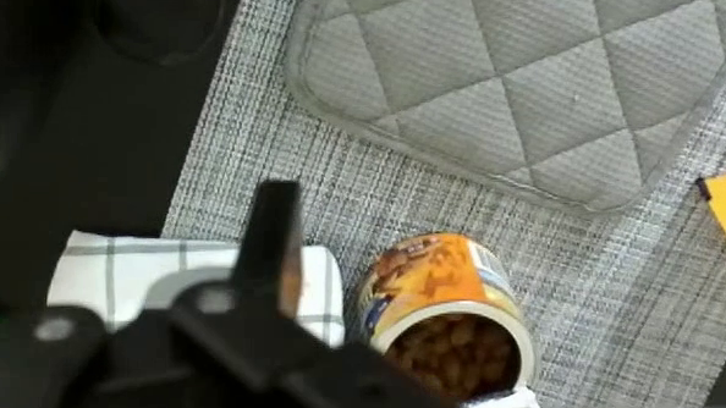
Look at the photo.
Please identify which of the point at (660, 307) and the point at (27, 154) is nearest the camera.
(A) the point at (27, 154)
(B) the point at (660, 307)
A
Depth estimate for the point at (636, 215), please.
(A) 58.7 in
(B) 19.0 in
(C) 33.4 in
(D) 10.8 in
B
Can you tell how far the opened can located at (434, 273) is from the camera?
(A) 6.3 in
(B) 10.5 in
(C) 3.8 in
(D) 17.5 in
D
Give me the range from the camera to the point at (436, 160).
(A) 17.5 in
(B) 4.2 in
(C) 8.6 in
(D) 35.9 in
A
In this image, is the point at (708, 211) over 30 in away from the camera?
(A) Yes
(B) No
B
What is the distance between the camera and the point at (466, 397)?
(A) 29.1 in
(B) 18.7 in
B
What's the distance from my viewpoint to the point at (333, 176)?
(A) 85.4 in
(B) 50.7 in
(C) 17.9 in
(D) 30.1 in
C
